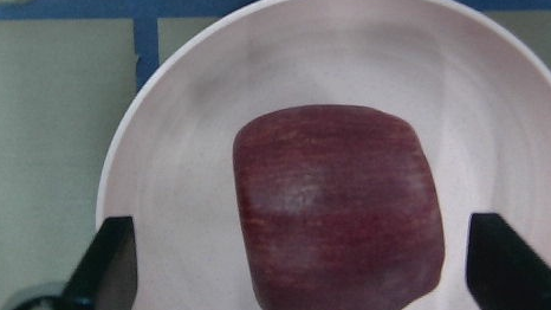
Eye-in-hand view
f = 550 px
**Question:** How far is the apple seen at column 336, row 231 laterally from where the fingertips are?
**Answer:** That's 1.1 centimeters right.

